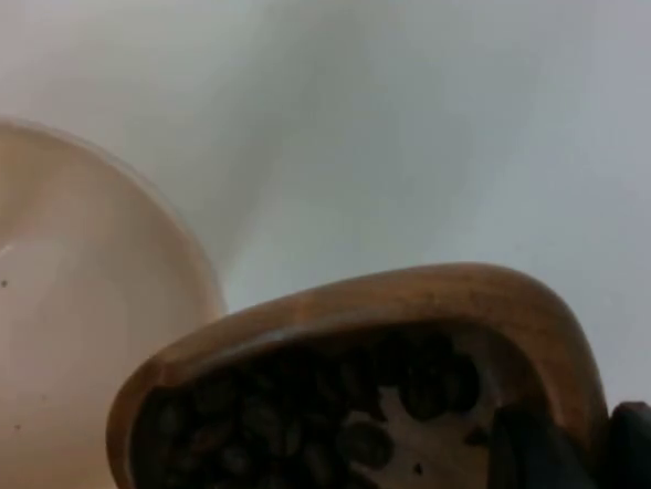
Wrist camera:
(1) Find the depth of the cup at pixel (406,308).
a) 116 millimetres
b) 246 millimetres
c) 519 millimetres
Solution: a
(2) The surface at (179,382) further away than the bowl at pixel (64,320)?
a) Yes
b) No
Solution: b
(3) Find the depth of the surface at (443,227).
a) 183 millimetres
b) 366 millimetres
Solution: b
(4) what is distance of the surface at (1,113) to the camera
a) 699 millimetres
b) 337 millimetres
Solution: b
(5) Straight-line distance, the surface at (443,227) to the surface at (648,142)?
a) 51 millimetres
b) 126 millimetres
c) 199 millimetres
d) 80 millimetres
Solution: b
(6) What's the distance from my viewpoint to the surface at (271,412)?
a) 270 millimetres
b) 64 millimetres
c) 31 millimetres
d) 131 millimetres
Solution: d
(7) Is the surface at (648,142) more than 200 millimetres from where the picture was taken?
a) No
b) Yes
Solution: b
